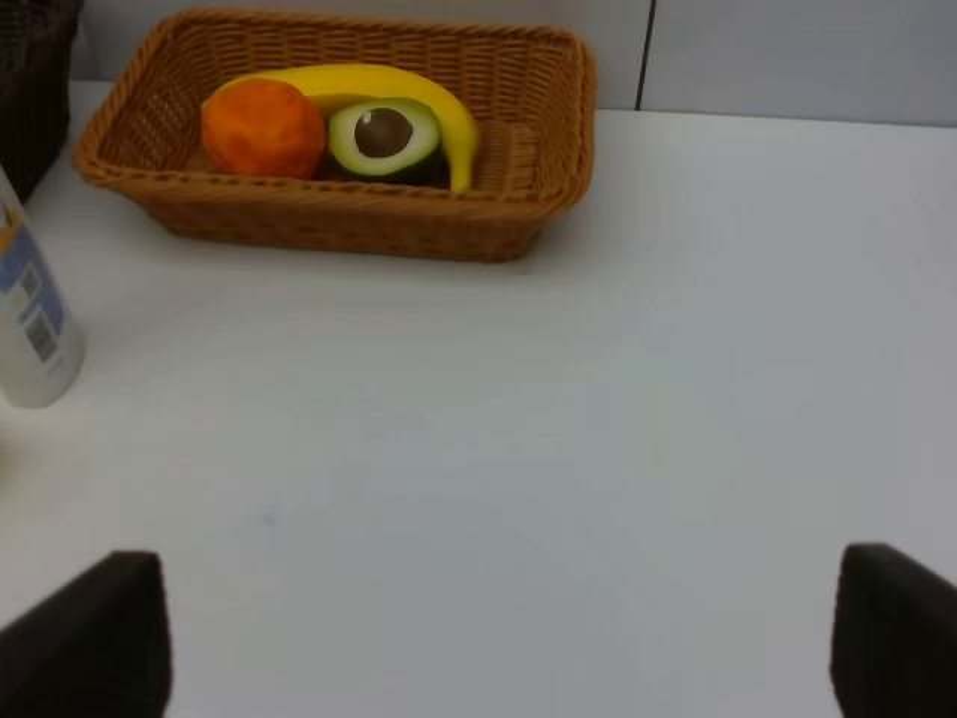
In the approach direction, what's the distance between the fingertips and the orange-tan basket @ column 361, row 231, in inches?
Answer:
16.8 in
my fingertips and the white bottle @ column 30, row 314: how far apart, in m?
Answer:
0.404 m
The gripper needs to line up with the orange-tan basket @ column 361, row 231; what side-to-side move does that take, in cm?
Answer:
Left: 7.1 cm
